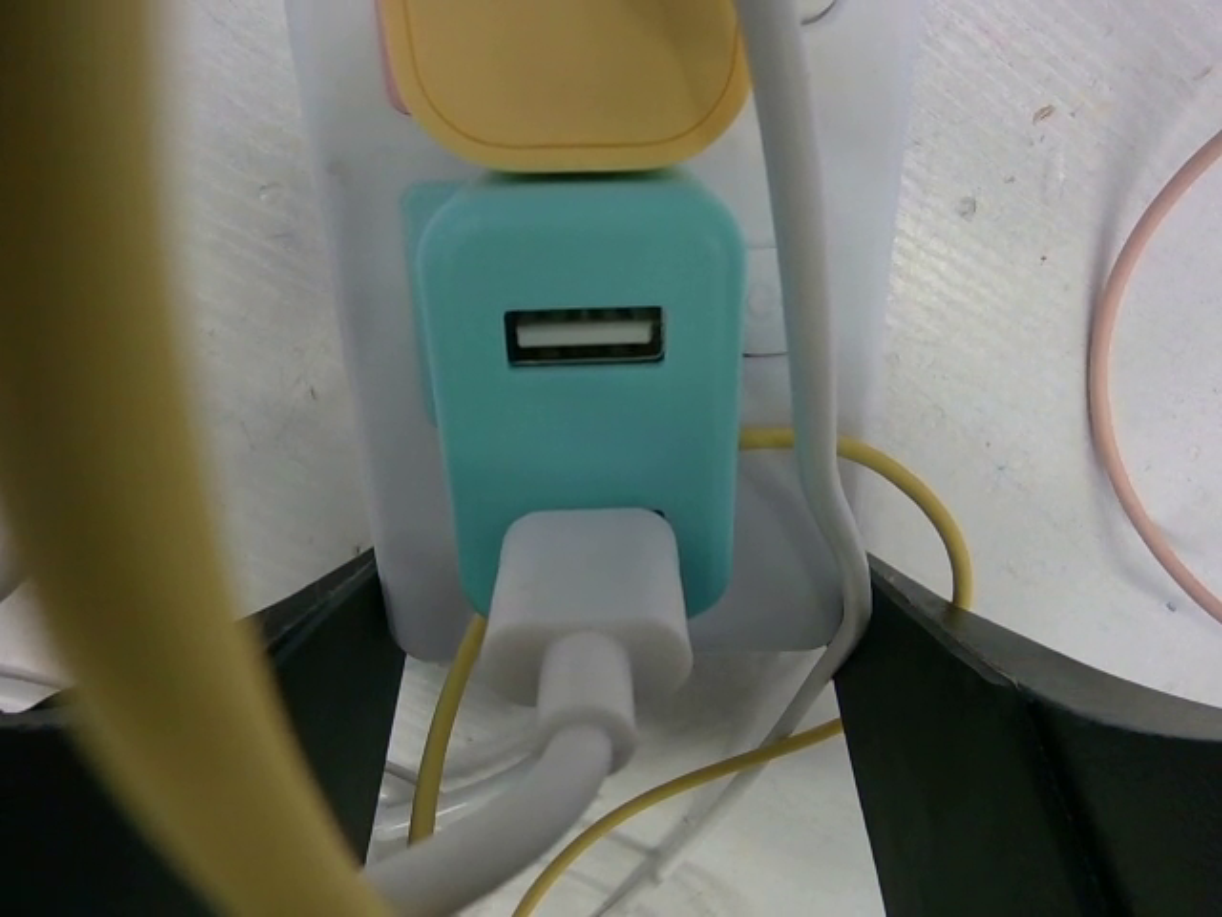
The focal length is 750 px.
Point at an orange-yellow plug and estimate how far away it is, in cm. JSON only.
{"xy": [554, 77], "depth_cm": 7.9}
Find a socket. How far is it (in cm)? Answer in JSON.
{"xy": [365, 287], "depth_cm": 10.2}
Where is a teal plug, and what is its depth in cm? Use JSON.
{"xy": [575, 440], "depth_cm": 9.4}
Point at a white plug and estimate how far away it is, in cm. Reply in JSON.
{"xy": [583, 612], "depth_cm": 8.2}
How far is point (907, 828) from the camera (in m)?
0.105
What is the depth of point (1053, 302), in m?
0.128
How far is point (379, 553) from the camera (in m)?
0.118
